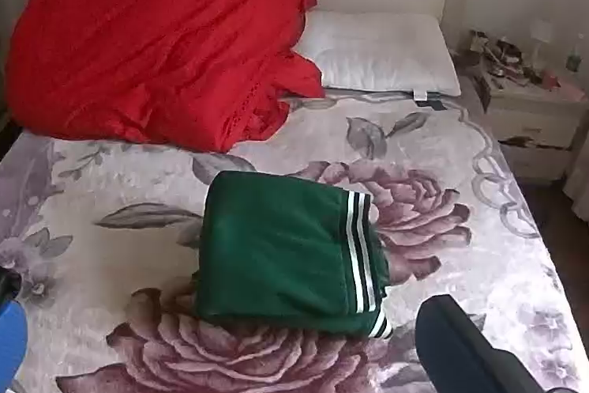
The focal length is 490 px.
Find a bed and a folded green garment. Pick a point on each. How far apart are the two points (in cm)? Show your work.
Bed: at (514, 299), depth ≈ 75.9 cm
Folded green garment: at (281, 251), depth ≈ 76.9 cm
Difference across the image ≈ 45.2 cm
Depth difference = 76.9 − 75.9 = 1.0 cm
Distance = √(difference across the image² + depth difference²) = √(45.2² + 1.0²) = 45.2 cm
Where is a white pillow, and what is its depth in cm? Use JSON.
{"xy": [378, 56], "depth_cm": 141.1}
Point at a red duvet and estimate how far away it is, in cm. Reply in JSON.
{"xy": [159, 42], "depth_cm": 117.2}
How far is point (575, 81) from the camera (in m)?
1.608
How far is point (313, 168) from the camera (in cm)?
108.4
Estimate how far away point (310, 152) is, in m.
1.129
